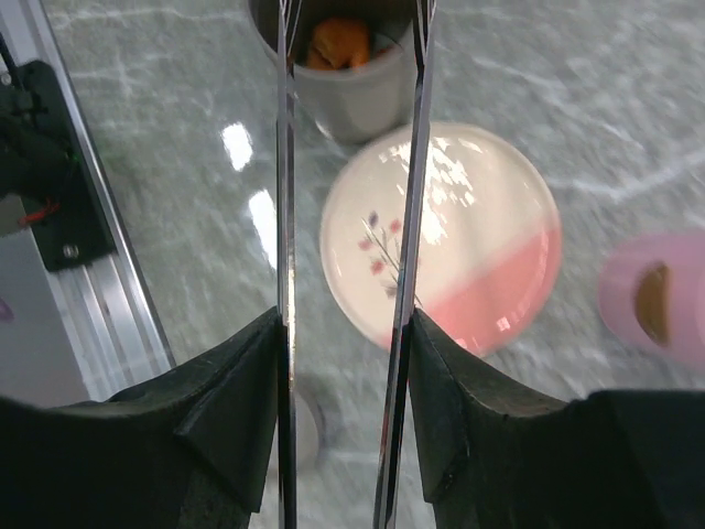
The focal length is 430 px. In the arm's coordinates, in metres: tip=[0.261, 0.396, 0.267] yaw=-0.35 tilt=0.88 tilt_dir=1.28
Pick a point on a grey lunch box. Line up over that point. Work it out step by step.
Grey lunch box: pixel (353, 105)
Where the gripper would land: (378, 281)
Offset right in the picture ~ -0.012 m
Offset up in the picture ~ 0.124 m
Picture right, in the arm's axes = (cos(yaw), sin(yaw)) = (cos(-0.35), sin(-0.35)) = (0.939, -0.343)
Picture up, in the arm's axes = (-sin(yaw), cos(yaw)) = (0.343, 0.939)
Move = offset right * picture right + offset up * picture up = -0.012 * (0.939, -0.343) + 0.124 * (0.343, 0.939) = (0.031, 0.121) m
Goal = tip + move = (0.261, 0.396) + (0.031, 0.121) = (0.292, 0.517) m
Length of the move = sqrt(0.031**2 + 0.121**2) = 0.125 m
Already lined up (within 0.02 m)? 0.125 >= 0.02, so no
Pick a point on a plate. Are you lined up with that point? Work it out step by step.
Plate: pixel (485, 198)
Where the gripper would land: (378, 281)
Offset right in the picture ~ 0.094 m
Offset up in the picture ~ 0.074 m
Picture right, in the arm's axes = (cos(yaw), sin(yaw)) = (cos(-0.35), sin(-0.35)) = (0.939, -0.343)
Picture up, in the arm's axes = (-sin(yaw), cos(yaw)) = (0.343, 0.939)
Move = offset right * picture right + offset up * picture up = 0.094 * (0.939, -0.343) + 0.074 * (0.343, 0.939) = (0.114, 0.037) m
Goal = tip + move = (0.261, 0.396) + (0.114, 0.037) = (0.375, 0.433) m
Length of the move = sqrt(0.114**2 + 0.037**2) = 0.120 m
Lined up (within 0.02 m)? 0.120 >= 0.02, so no
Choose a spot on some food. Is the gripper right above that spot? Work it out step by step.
Food: pixel (336, 42)
Where the gripper would land: (378, 281)
Offset right in the picture ~ -0.028 m
Offset up in the picture ~ 0.182 m
Picture right, in the arm's axes = (cos(yaw), sin(yaw)) = (cos(-0.35), sin(-0.35)) = (0.939, -0.343)
Picture up, in the arm's axes = (-sin(yaw), cos(yaw)) = (0.343, 0.939)
Move = offset right * picture right + offset up * picture up = -0.028 * (0.939, -0.343) + 0.182 * (0.343, 0.939) = (0.036, 0.181) m
Goal = tip + move = (0.261, 0.396) + (0.036, 0.181) = (0.297, 0.577) m
Length of the move = sqrt(0.036**2 + 0.181**2) = 0.185 m
Lined up (within 0.02 m)? 0.185 >= 0.02, so no
